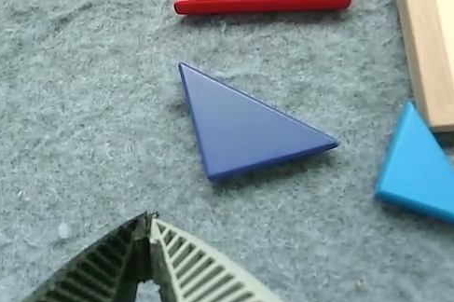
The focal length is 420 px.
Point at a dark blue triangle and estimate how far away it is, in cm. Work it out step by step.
Position in the image: (244, 135)
Opposite edges: (221, 178), (260, 101)
Size in the image = sqrt((260 - 221)^2 + (178 - 101)^2) = 86 px
True size ≈ 3.1 cm
Distance = focal length * true size / size in the image = 420 * 3.1 / 86 = 15.1 cm
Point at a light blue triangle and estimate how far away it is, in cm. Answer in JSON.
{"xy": [419, 180], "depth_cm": 13.6}
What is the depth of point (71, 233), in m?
0.16
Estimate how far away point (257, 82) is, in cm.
16.3
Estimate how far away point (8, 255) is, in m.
0.17
